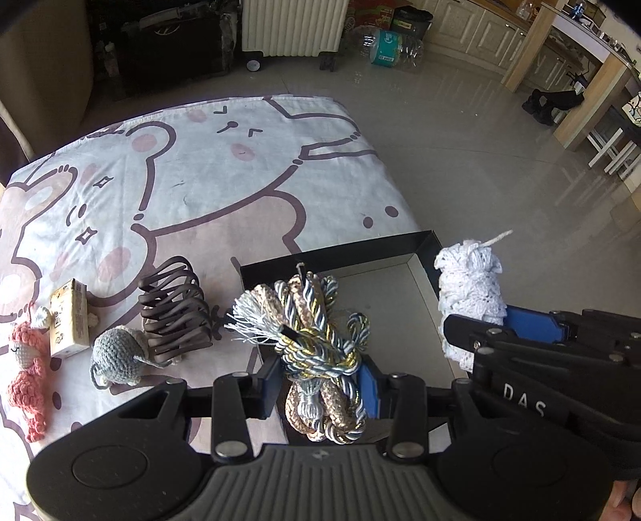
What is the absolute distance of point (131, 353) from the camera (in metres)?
0.222

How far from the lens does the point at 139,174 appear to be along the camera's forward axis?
35.6 cm

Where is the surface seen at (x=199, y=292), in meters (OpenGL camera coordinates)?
(-0.110, 0.000, -0.261)

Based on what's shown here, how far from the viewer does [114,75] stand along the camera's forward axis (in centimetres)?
59.2

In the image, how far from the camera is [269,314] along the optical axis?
14.1 cm

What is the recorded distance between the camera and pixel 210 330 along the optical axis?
0.245 meters

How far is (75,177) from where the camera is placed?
0.341m

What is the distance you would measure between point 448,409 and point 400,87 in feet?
3.918

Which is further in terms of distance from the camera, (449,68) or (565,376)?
(449,68)

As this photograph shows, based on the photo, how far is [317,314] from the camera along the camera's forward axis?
0.136m

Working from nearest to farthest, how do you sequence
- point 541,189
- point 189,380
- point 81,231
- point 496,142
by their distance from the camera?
1. point 189,380
2. point 81,231
3. point 541,189
4. point 496,142

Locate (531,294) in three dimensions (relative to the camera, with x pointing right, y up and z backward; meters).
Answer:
(0.518, -0.006, -0.596)

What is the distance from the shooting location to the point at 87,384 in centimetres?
23.6

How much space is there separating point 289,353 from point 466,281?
0.110 m

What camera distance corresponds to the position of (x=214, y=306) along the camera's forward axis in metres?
0.295

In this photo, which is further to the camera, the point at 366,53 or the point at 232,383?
the point at 366,53

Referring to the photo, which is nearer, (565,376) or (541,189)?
(565,376)

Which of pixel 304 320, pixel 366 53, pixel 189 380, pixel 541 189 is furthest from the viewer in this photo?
pixel 366 53

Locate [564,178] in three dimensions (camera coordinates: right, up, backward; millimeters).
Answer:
(1091, 504, -920)

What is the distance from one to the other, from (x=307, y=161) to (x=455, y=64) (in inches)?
64.16

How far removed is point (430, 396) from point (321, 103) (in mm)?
543

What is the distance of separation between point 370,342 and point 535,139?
4.781 feet

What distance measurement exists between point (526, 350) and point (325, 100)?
1.813ft
